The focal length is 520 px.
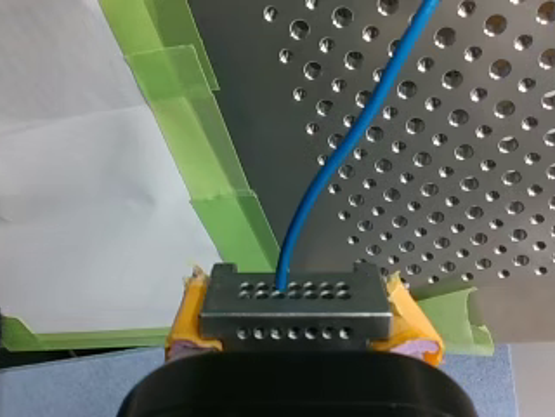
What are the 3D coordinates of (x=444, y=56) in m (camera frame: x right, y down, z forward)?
(0.074, -0.067, 0.234)

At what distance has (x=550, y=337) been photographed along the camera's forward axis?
341mm

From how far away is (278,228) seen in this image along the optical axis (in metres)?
0.327

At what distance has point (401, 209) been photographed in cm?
29.5

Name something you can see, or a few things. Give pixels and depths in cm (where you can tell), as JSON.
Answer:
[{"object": "perforated table", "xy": [522, 174], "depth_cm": 26.4}, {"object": "grey perforated block", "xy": [297, 308], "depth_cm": 11.0}, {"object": "blue cable", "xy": [349, 138]}]

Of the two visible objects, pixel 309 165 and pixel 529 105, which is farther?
pixel 309 165

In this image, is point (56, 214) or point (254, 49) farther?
point (56, 214)

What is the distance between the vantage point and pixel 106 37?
10.53 inches

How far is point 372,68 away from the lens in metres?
0.244

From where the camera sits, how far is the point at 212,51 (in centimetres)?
25.7

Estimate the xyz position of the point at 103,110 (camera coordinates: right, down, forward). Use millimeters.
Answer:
(-98, -55, 299)

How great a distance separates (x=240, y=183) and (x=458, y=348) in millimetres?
187

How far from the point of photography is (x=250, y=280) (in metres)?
0.119

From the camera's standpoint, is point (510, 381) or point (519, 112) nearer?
point (519, 112)

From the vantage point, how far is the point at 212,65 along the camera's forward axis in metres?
0.262

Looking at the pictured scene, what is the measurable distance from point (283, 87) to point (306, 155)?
0.041 metres

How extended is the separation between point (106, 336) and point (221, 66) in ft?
1.012

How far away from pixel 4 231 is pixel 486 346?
366 millimetres
